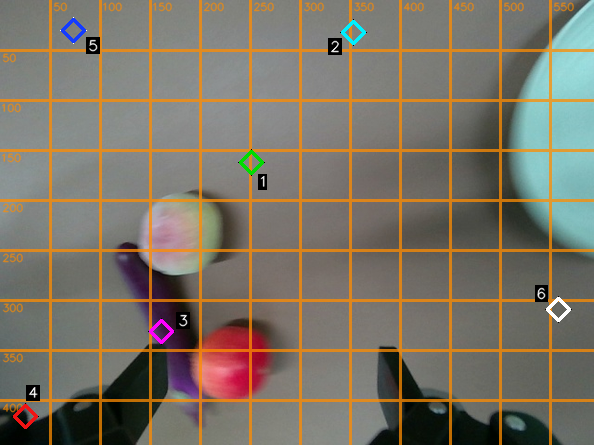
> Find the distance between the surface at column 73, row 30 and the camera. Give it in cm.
34.5 centimetres
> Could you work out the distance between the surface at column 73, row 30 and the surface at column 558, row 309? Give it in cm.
54.2 centimetres
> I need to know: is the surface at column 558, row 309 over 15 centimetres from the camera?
yes
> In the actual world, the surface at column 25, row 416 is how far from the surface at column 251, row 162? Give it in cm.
27.4 centimetres
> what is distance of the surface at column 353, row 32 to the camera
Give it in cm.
30.7 centimetres
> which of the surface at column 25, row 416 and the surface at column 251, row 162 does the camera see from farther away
the surface at column 251, row 162
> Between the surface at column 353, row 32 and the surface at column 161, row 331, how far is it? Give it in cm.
35.4 centimetres
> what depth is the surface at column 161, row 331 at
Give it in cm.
39.1 centimetres
